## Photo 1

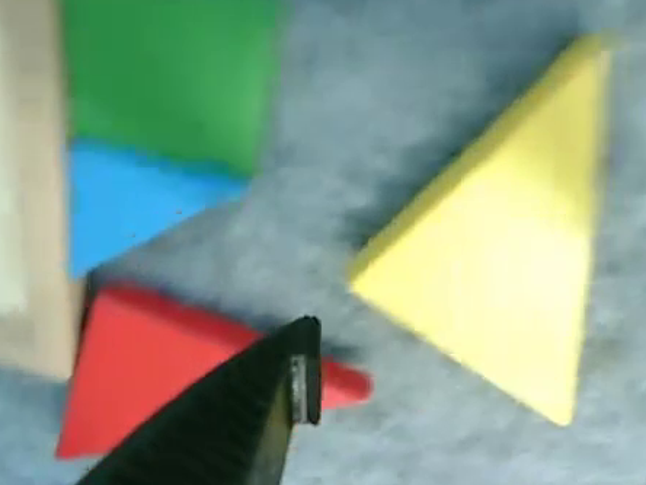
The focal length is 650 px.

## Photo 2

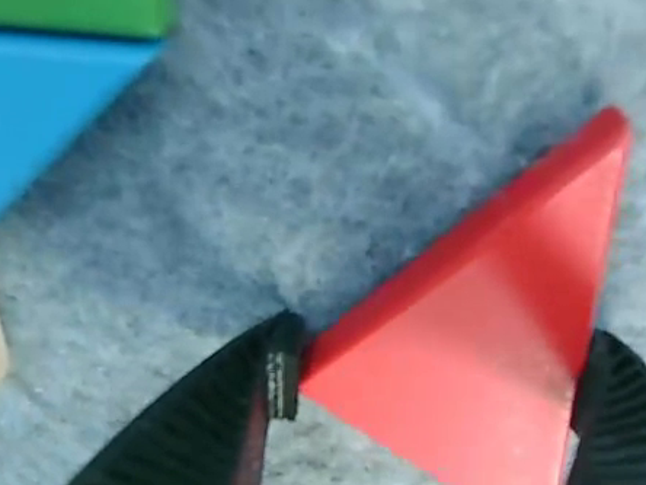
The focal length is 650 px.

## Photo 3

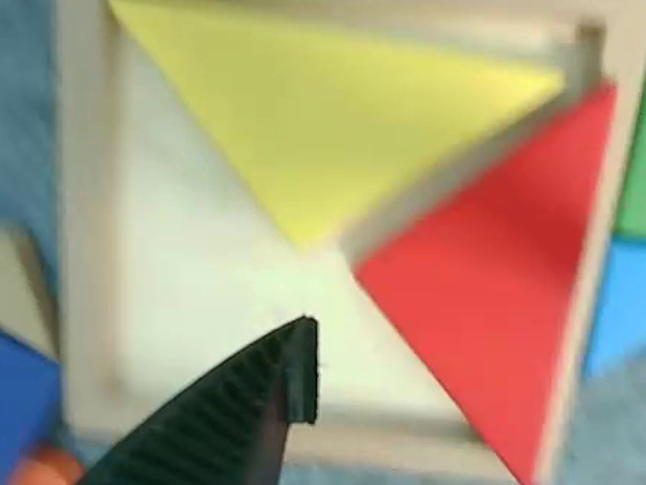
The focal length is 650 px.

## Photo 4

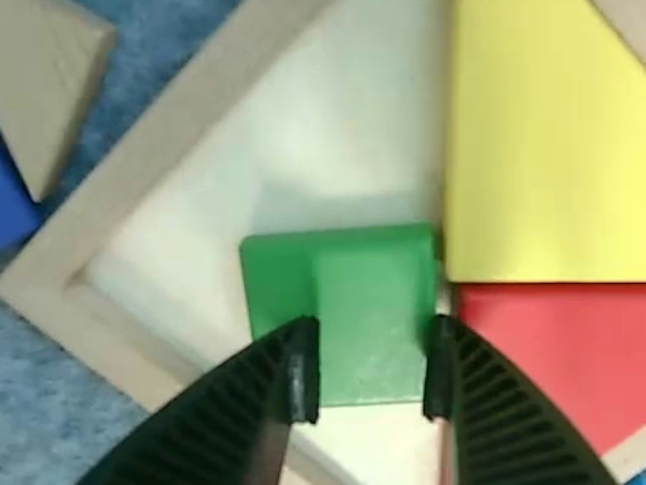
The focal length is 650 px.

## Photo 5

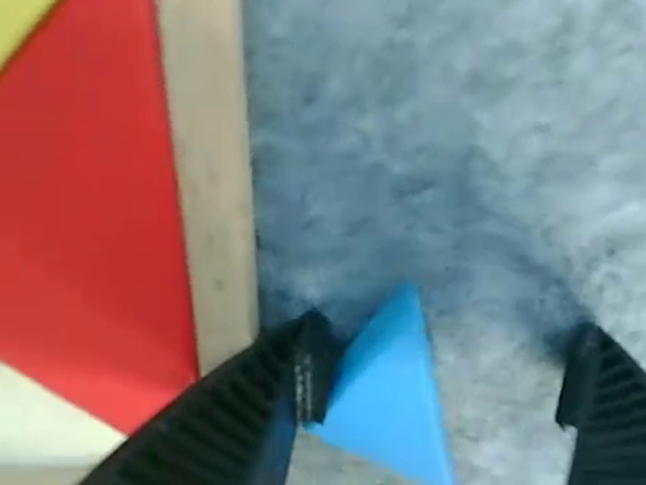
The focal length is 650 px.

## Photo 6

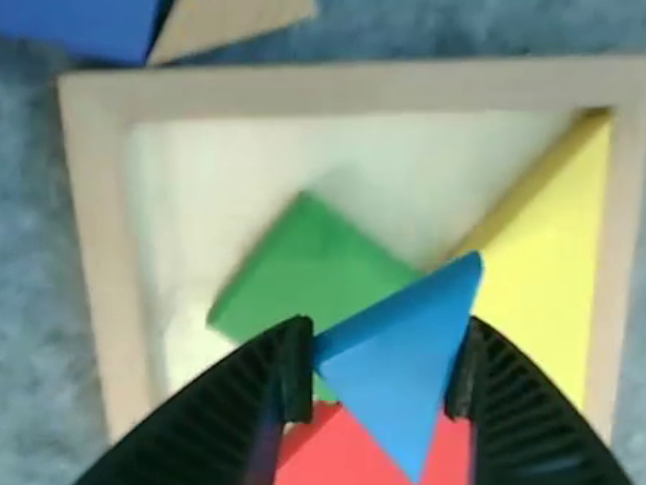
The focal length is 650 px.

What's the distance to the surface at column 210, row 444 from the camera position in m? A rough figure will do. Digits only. 0.09
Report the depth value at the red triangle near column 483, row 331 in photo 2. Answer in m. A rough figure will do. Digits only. 0.10
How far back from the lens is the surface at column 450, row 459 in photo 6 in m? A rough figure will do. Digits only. 0.16
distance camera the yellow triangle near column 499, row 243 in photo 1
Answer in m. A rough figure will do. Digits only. 0.13
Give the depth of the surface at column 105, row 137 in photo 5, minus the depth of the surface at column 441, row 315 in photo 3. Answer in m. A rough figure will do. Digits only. -0.06
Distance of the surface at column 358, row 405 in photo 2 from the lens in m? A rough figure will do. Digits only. 0.11
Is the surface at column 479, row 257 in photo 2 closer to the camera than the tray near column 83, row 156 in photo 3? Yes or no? yes
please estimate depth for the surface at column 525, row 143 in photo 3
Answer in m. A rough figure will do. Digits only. 0.14
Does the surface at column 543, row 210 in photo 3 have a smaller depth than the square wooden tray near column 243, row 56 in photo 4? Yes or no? no
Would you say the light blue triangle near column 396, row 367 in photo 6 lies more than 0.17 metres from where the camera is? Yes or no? no
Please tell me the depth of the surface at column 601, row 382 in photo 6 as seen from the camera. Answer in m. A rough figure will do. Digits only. 0.16
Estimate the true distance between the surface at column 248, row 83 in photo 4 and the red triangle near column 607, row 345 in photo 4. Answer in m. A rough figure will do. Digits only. 0.08
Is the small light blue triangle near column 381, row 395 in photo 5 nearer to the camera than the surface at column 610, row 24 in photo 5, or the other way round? surface at column 610, row 24 in photo 5
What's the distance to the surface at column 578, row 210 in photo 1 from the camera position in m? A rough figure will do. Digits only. 0.12
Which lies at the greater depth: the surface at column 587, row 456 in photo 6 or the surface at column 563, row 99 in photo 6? surface at column 563, row 99 in photo 6
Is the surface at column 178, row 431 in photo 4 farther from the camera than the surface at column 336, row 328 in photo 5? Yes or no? no
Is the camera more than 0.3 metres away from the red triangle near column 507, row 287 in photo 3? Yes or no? no
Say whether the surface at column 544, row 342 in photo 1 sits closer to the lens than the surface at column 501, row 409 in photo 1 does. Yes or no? yes
